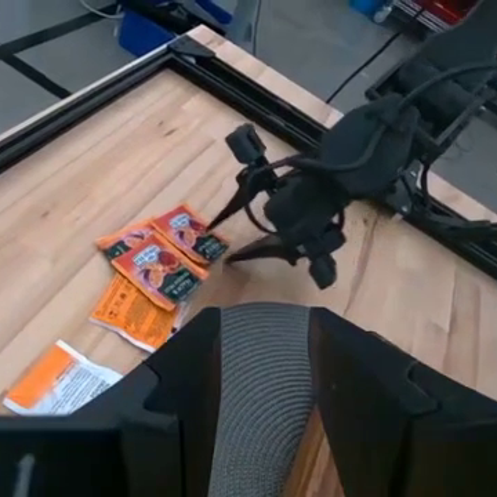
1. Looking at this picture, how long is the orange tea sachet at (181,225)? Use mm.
Around 74 millimeters
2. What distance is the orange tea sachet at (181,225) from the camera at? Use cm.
Around 49.5 centimeters
